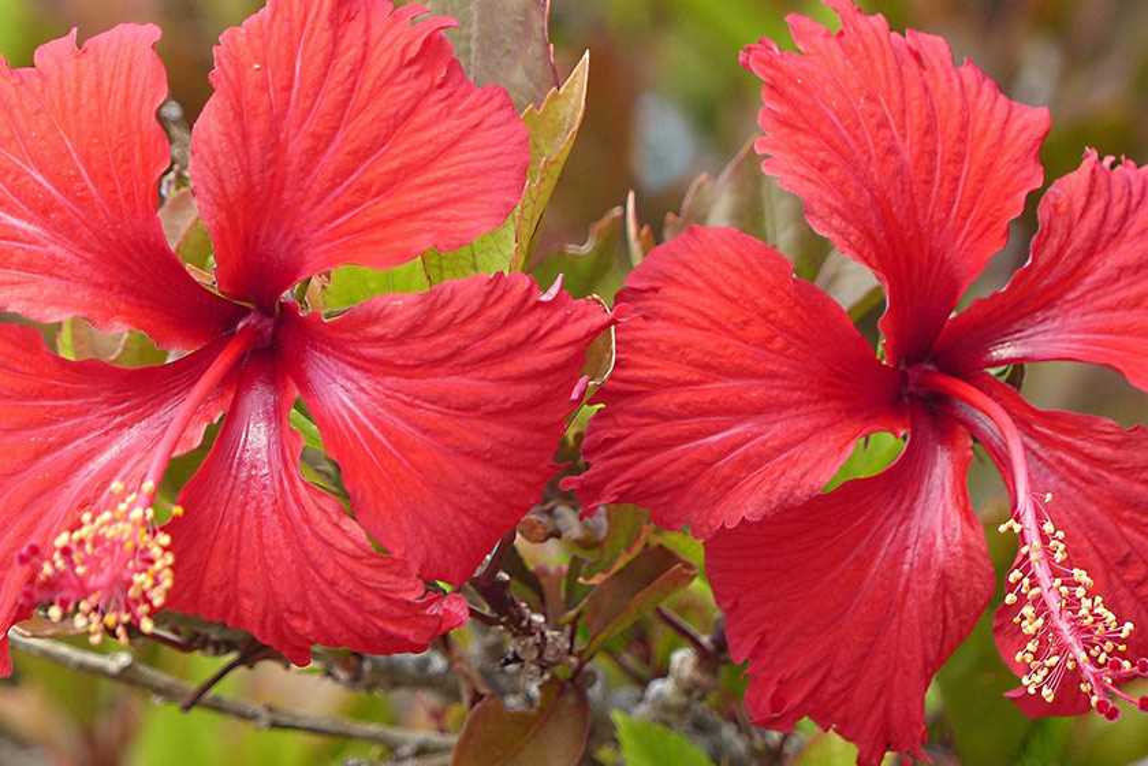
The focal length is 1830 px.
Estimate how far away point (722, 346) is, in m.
0.318
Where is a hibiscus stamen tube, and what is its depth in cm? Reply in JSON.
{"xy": [127, 531], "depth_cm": 29.8}
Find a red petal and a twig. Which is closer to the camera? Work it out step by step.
Red petal: at (730, 386), depth ≈ 31.7 cm
Twig: at (226, 703), depth ≈ 41.3 cm
Compare the depths: 31.7 < 41.3
Closer: red petal
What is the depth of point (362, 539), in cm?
30.2
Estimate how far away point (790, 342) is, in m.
0.321
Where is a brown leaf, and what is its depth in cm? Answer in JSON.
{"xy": [633, 592], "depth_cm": 35.5}
